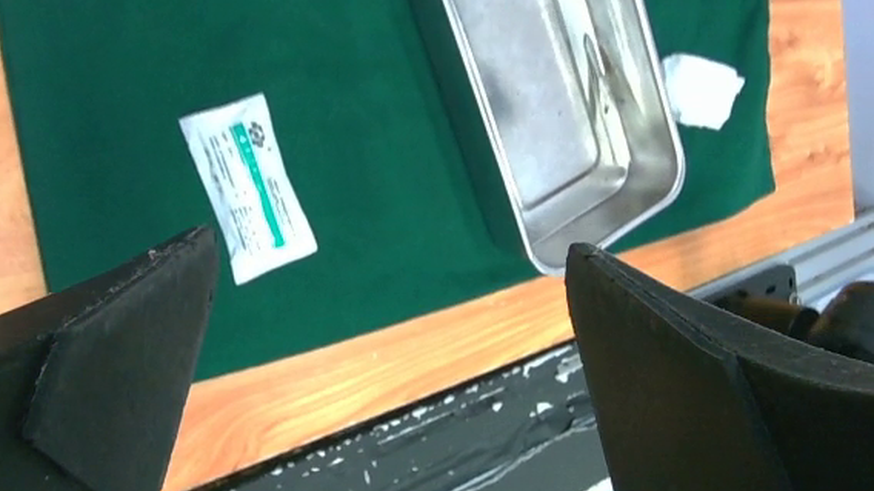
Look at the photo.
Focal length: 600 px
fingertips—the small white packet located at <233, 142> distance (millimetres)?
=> 193
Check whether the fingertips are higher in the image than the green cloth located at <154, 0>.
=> no
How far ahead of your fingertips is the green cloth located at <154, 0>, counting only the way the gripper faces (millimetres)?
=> 177
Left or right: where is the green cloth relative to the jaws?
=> left
